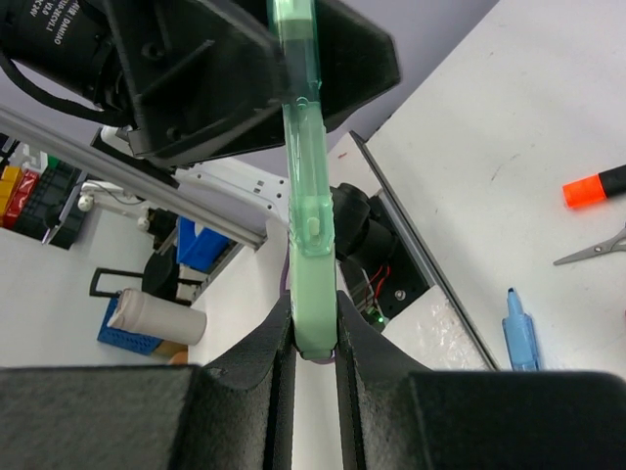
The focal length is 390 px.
Tell me the distance between the camera and the point at (508,196). Tell me briefly.
Around 442 mm.
Tell me the distance between the camera and the point at (599,231). Tell me briefly.
Around 356 mm.
Tell me the distance between the camera and the point at (489,16). Tell me briefly.
Around 587 mm.
Tell me the distance between the camera and the point at (597,133). Tell me briefly.
Around 393 mm.
